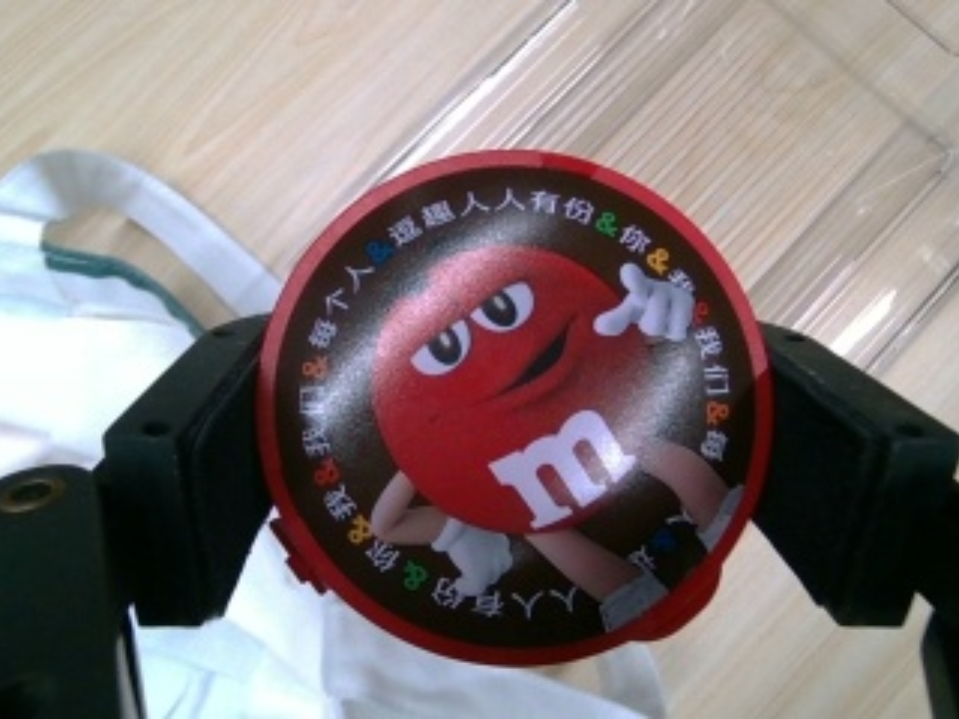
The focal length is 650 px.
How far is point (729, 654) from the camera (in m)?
0.272
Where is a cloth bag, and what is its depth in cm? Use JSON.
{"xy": [1, 337], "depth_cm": 24.2}
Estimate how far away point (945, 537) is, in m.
0.071
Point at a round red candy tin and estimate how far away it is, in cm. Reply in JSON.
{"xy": [513, 396], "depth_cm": 8.4}
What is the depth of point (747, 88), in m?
0.297
